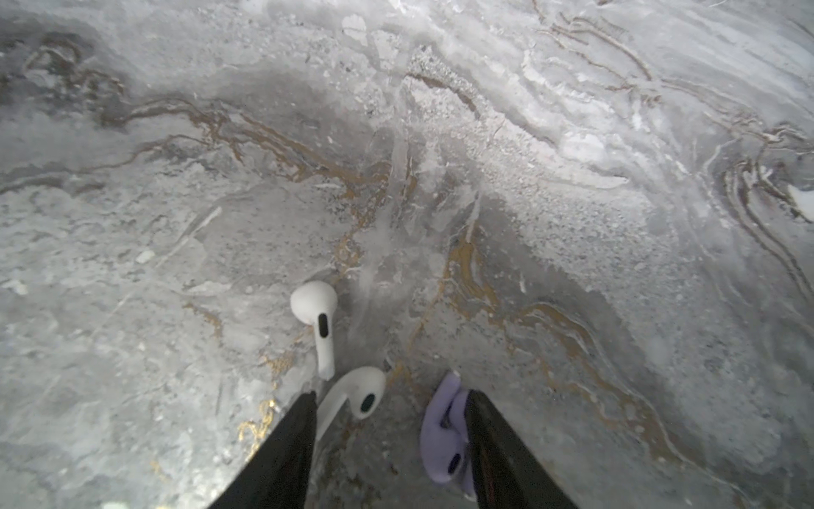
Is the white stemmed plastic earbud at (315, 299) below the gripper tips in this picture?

No.

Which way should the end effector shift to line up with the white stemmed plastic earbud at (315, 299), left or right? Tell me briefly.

Looks like left.

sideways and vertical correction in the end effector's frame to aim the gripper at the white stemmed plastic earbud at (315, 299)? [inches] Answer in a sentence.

In the gripper frame, pointing the fingers straight at the white stemmed plastic earbud at (315, 299) calls for a shift of 1.1 inches left and 0.9 inches up.

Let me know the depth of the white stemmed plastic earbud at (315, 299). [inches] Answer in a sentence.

The camera is 4.3 inches from the white stemmed plastic earbud at (315, 299).

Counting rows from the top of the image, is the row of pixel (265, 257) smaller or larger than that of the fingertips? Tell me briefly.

The row number is smaller for pixel (265, 257).

